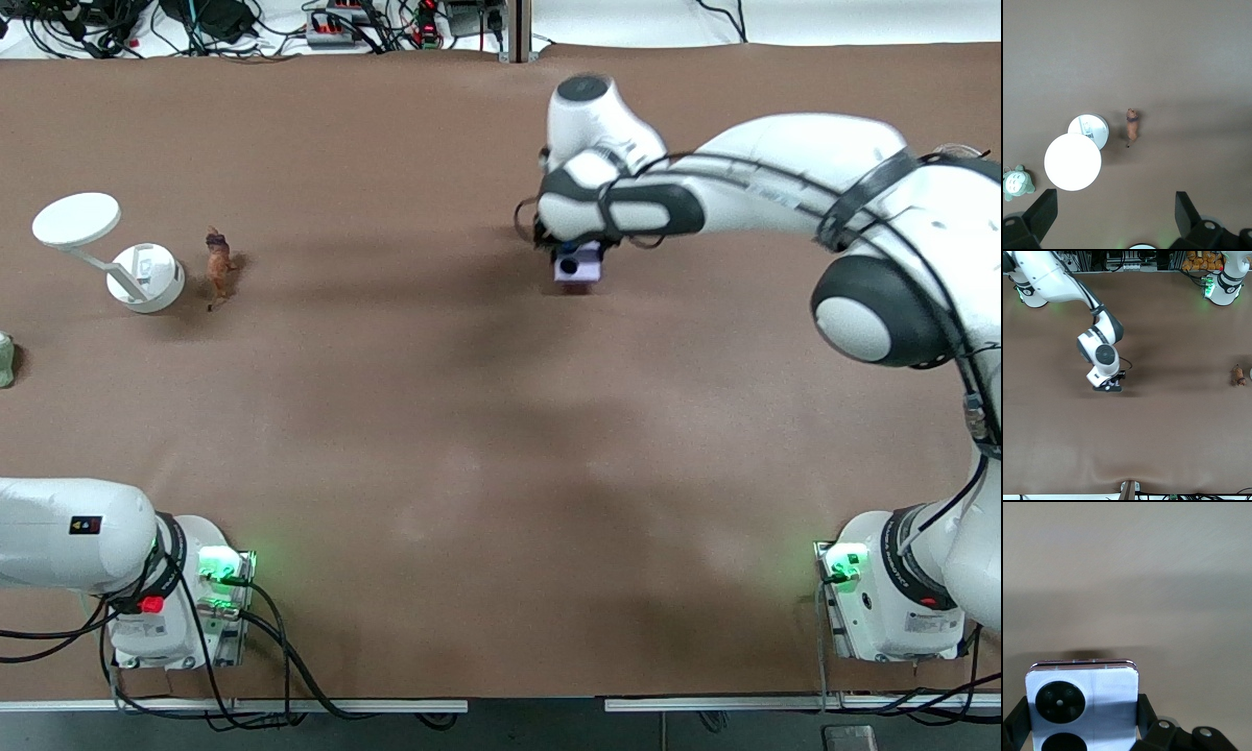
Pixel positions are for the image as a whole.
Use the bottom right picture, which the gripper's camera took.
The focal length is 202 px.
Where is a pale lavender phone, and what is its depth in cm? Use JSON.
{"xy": [1083, 696], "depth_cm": 12.6}
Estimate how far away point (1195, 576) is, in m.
0.165
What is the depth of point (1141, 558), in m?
0.160
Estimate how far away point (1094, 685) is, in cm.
12.7
